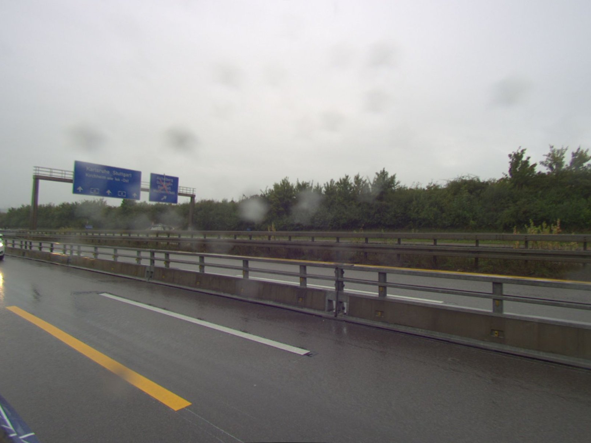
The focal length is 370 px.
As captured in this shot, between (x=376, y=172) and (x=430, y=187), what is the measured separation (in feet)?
21.7

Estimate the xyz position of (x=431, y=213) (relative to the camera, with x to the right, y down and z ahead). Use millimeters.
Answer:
(13753, -808, 37395)

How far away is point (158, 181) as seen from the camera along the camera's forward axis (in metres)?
56.8

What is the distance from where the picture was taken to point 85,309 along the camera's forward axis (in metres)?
48.2

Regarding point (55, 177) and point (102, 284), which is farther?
point (55, 177)

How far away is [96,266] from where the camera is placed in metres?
11.8

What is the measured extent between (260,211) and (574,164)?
120ft

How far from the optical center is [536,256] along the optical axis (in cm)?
1039

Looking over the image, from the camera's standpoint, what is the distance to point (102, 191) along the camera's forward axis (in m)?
50.4

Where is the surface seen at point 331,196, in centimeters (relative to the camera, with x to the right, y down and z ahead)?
(471, -325, 4876)

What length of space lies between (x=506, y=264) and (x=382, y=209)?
2936 centimetres

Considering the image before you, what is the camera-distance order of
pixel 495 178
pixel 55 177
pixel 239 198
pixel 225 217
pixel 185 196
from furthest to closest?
1. pixel 239 198
2. pixel 185 196
3. pixel 225 217
4. pixel 55 177
5. pixel 495 178

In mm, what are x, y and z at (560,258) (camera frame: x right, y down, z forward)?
(7074, 976, 9981)

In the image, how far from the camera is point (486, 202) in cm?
3487

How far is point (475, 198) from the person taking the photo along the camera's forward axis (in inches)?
1430

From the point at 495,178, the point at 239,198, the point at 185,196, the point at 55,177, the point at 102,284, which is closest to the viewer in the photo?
the point at 102,284

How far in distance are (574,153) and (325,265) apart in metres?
30.6

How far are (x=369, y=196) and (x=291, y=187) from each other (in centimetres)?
1294

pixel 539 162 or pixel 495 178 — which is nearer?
pixel 539 162

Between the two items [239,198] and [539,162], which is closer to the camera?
[539,162]

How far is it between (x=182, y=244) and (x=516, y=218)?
2798 centimetres

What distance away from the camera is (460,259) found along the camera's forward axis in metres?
12.0

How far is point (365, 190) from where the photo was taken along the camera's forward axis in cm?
4473
